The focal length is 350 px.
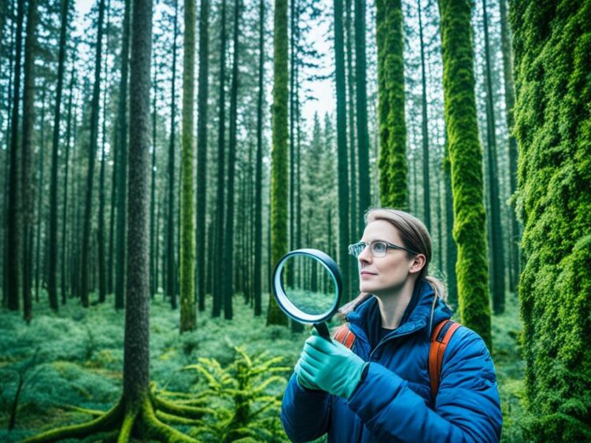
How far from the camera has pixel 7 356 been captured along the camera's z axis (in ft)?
34.5

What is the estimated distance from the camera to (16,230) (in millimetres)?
14980

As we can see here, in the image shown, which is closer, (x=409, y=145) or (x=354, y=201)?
(x=354, y=201)

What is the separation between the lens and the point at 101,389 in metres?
8.27

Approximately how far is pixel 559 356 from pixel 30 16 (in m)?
21.9

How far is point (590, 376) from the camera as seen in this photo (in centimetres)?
179

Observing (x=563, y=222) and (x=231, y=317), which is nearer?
(x=563, y=222)

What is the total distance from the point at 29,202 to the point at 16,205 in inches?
194

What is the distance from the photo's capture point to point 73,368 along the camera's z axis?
30.4ft

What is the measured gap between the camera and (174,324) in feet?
57.6

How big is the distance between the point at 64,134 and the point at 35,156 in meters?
3.02

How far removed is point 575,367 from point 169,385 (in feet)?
28.9

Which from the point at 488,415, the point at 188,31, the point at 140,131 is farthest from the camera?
the point at 188,31

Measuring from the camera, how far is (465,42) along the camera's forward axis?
24.4 ft

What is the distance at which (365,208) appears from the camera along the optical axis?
1103 centimetres

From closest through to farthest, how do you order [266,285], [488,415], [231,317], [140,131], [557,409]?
1. [488,415]
2. [557,409]
3. [140,131]
4. [231,317]
5. [266,285]

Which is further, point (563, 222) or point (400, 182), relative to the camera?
point (400, 182)

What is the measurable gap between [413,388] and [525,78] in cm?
246

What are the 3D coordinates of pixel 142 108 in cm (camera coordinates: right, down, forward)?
(-270, -200, 643)

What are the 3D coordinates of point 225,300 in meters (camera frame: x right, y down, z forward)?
(-3.58, 4.06, 18.43)

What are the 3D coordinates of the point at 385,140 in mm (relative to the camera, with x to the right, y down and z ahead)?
(2713, -2419, 10350)

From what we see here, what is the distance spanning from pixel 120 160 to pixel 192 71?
463 inches

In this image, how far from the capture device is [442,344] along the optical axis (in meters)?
1.83
